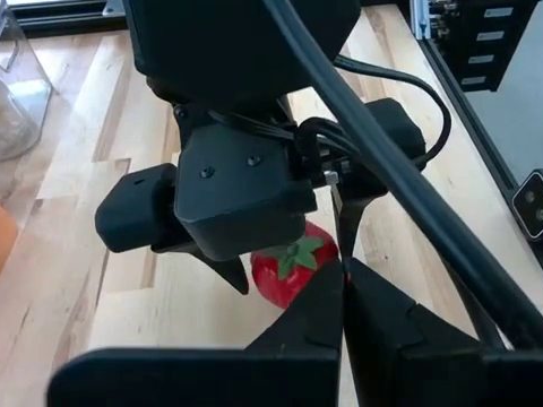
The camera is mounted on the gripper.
1. What's the distance to the tomato at (291, 266) from the camera position, in inches? Leave out the unit.
9.4
2. Compute the norm of the vector from the tomato at (291, 266) to the surface at (359, 285). Give it in inches. Leave out the unit.
6.2
3. How far away does the surface at (359, 285) sit from the point where this was shot, in inches? Leave out the unit.
3.3
4. which is nearer, the surface at (80, 85) or the surface at (386, 235)
surface at (386, 235)
5. distance from the surface at (146, 375) to the surface at (105, 326), in inches? Leave out the unit.
11.6
6. Do you think the surface at (105, 326) or the surface at (162, 231) is closer to the camera?
surface at (162, 231)
